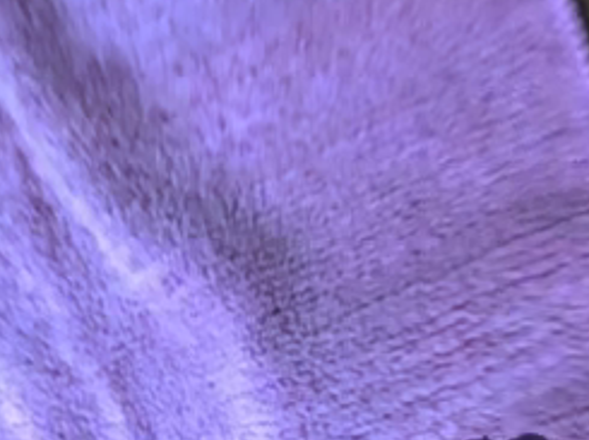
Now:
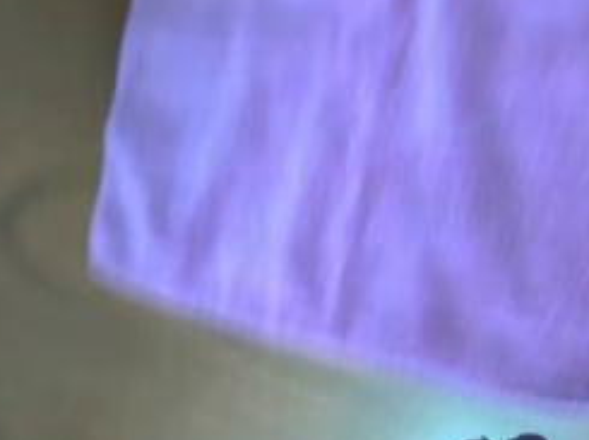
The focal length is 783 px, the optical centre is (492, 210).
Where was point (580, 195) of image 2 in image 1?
out of view
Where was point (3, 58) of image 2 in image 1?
out of view
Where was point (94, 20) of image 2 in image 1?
out of view
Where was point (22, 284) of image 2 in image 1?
out of view
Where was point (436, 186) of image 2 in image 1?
out of view
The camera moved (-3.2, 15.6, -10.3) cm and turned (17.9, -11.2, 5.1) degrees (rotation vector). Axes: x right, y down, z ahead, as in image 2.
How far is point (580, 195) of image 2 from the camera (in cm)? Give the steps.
In image 1: out of view, so can't triangulate
Depth by eye ≈ 27.1 cm
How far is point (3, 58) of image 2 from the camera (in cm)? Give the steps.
In image 1: out of view, so can't triangulate
Depth by eye ≈ 39.6 cm
